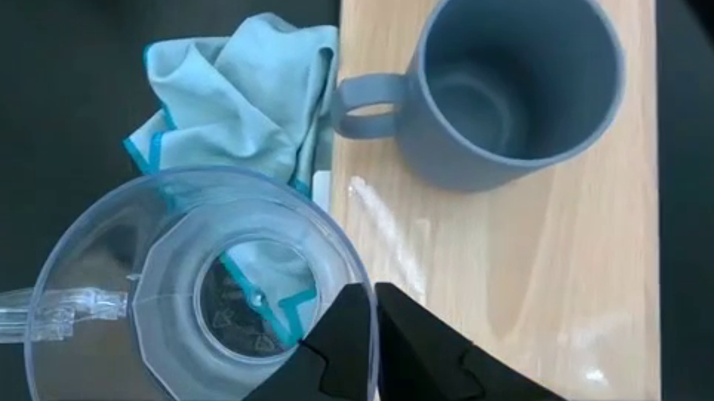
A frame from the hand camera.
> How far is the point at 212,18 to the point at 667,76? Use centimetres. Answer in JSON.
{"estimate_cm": 32.7}
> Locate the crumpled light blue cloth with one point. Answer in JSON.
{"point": [240, 101]}
